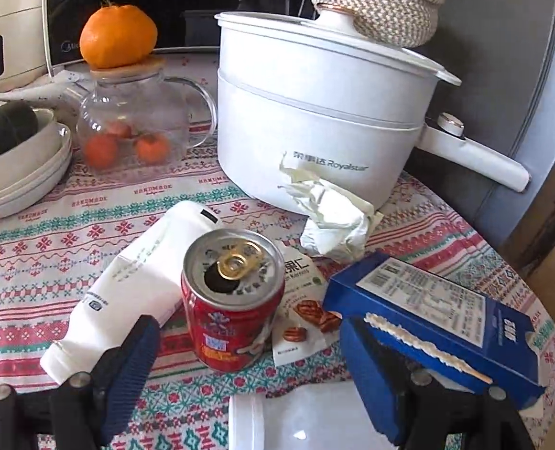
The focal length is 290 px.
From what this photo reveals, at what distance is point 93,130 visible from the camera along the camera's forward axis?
0.866ft

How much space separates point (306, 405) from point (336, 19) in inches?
12.02

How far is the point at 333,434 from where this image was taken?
119mm

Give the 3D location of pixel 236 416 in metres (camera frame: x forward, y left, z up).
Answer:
(0.119, 0.018, -0.092)

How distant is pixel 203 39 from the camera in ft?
1.118

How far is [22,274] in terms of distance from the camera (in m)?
0.181

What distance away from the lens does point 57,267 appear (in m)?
0.198

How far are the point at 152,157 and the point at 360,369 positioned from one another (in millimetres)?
313

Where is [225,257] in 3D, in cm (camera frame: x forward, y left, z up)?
(13.6, 2.4, -1.5)

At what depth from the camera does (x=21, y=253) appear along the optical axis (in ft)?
0.640

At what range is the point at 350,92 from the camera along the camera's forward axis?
19.4 cm

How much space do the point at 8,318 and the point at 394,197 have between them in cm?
42.2

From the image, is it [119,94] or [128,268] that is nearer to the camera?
[128,268]

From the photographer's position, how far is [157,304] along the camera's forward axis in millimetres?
165

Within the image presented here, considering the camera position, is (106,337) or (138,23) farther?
(138,23)

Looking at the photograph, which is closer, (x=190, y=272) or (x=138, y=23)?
(x=190, y=272)

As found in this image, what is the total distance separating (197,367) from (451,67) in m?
0.573

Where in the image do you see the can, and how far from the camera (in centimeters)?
[233,300], 12.1 centimeters
